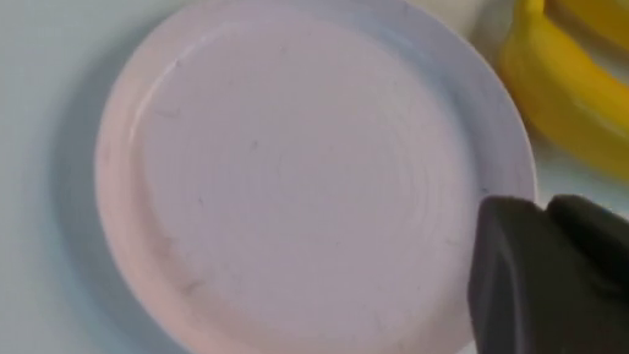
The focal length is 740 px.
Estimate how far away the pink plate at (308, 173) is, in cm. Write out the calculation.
Actual span ≈ 18.8 cm
Edges: (94, 177), (535, 177)
Span in the image = 535 - 94 = 441 px
Distance = focal length · actual span / span in the image = 740 · 18.8 / 441 = 31.5 cm
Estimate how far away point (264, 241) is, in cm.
30.8
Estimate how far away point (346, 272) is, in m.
0.306
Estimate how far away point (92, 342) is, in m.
0.289
